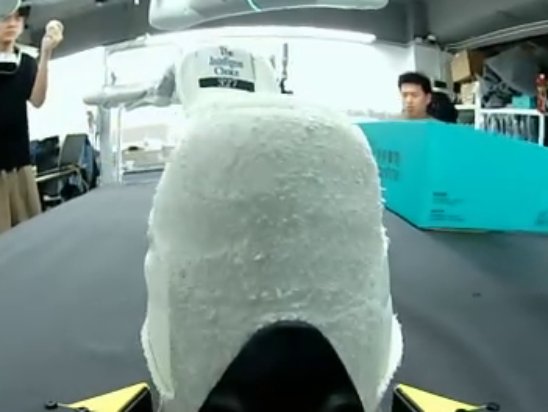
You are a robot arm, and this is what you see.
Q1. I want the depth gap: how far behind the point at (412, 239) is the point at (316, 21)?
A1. It's 3.87 metres farther away.

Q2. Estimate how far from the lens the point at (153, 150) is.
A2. It's roughly 4.28 metres from the lens.

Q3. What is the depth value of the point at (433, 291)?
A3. The point at (433, 291) sits about 0.23 metres away.

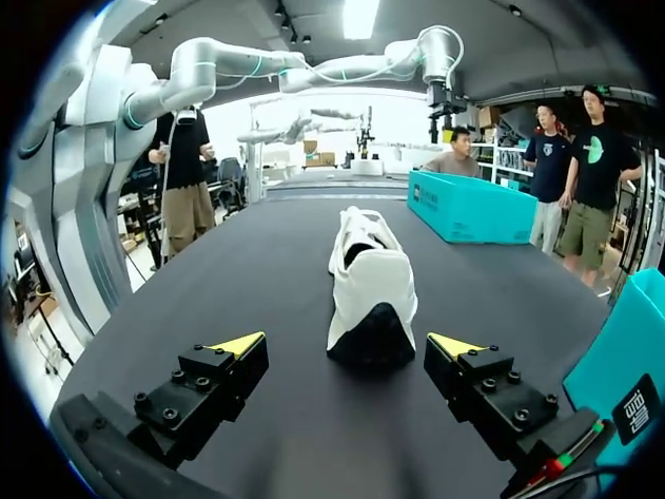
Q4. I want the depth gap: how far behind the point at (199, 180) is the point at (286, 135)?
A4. It's 0.30 metres farther away.

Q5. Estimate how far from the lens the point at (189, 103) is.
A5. It's roughly 0.38 metres from the lens.

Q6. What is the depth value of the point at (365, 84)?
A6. The point at (365, 84) sits about 3.67 metres away.

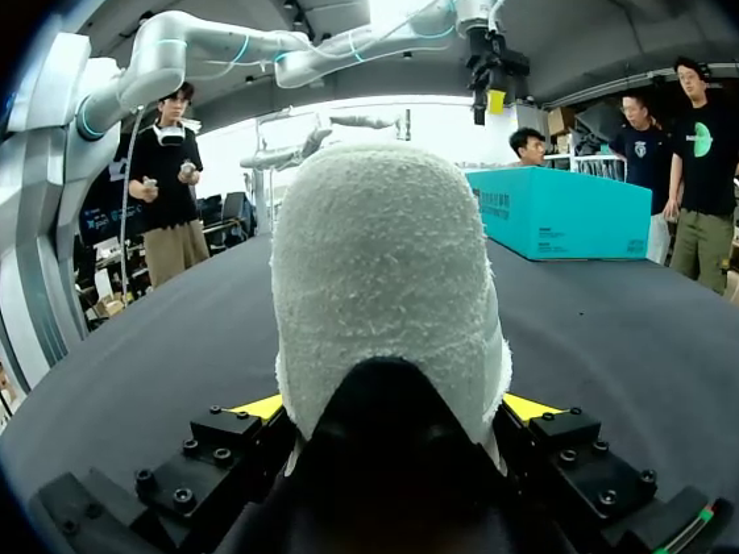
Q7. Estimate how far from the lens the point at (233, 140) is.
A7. It's roughly 4.21 metres from the lens.

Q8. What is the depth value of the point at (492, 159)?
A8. The point at (492, 159) sits about 3.86 metres away.

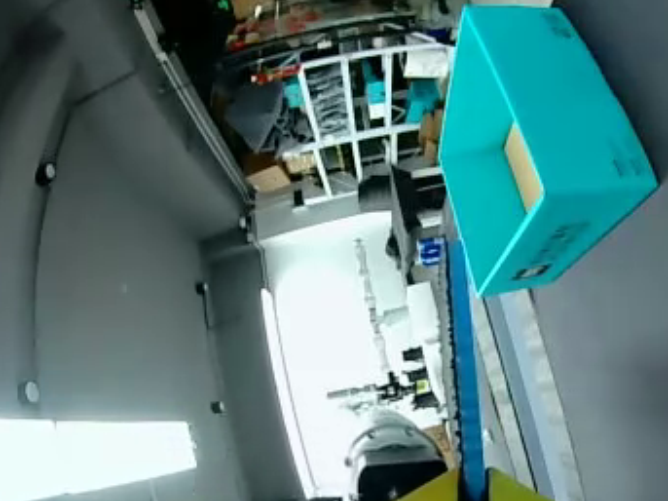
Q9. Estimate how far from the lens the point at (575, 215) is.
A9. It's roughly 0.38 metres from the lens.

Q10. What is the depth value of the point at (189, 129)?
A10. The point at (189, 129) sits about 4.09 metres away.

